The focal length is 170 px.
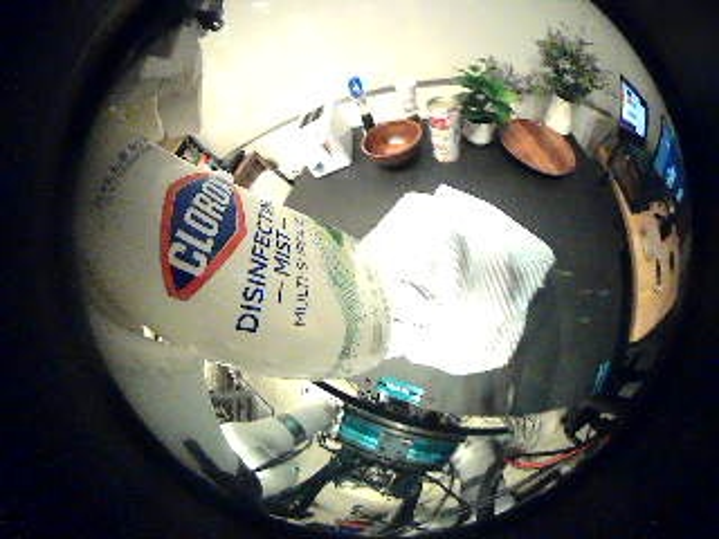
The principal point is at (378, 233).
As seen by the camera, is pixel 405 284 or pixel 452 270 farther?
pixel 405 284

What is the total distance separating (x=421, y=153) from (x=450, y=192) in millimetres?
201

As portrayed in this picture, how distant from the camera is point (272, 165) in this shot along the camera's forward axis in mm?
1222

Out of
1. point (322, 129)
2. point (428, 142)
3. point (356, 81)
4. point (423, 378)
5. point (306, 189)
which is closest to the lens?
point (423, 378)

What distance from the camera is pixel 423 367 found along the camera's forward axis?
0.27 m

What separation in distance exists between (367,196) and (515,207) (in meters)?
0.41

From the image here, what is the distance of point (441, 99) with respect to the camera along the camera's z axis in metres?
0.35

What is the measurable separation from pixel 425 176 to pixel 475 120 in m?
0.24

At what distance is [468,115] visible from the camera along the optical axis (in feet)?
1.25

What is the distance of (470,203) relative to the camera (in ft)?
1.19

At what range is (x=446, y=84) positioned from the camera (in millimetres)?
494

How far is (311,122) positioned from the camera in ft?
1.69

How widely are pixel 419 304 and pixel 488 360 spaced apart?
17.8 cm

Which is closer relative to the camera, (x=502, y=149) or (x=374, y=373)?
(x=374, y=373)

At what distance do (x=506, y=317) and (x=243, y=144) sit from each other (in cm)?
178.4

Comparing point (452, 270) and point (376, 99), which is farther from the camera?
point (376, 99)

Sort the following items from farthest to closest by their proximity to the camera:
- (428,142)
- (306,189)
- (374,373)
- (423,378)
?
(306,189) → (428,142) → (374,373) → (423,378)

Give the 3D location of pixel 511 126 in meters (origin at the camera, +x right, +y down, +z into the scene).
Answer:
(0.424, -0.329, 0.410)

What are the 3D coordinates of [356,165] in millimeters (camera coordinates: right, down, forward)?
(-95, -229, 595)

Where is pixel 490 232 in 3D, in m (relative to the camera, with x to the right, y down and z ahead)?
(0.196, 0.009, 0.272)

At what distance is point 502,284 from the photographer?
242mm

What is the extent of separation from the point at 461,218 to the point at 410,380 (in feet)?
1.13

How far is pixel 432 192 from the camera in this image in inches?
17.37
